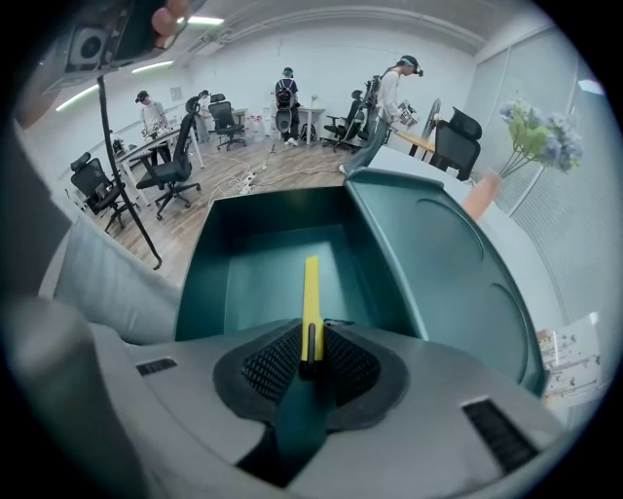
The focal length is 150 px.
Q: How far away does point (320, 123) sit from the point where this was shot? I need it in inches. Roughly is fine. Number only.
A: 112
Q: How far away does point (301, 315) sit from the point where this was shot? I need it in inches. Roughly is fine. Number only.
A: 5
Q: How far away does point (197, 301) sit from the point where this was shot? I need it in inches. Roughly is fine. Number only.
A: 3
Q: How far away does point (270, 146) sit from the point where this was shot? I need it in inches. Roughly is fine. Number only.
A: 108
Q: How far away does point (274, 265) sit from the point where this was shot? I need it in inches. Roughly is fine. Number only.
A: 6
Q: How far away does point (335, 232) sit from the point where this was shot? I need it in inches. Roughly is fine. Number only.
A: 7
